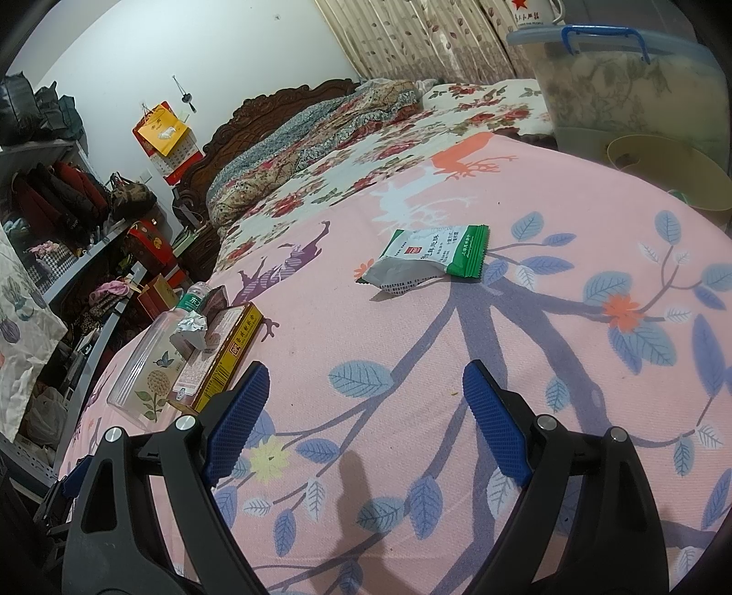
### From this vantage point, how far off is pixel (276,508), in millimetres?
I'd say 121 millimetres.

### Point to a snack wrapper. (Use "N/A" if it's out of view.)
(430,256)

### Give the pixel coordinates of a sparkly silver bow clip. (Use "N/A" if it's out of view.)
N/A

